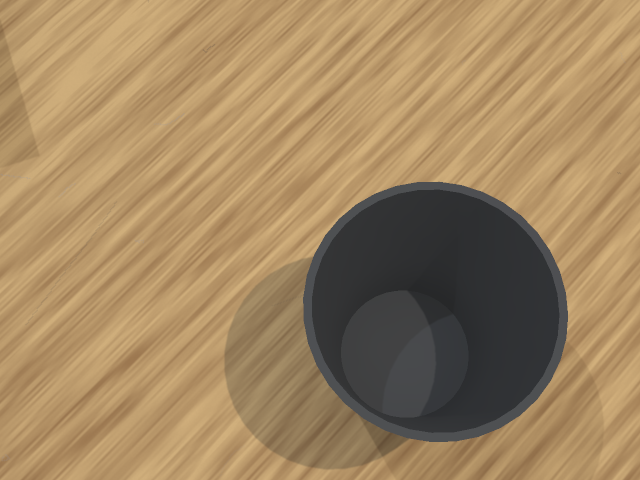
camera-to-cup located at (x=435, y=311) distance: 16 in
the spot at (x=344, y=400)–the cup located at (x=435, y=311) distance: 5 in
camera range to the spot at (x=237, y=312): 16 in
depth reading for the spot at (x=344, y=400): 12 in
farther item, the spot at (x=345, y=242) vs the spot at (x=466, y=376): The spot at (x=466, y=376)
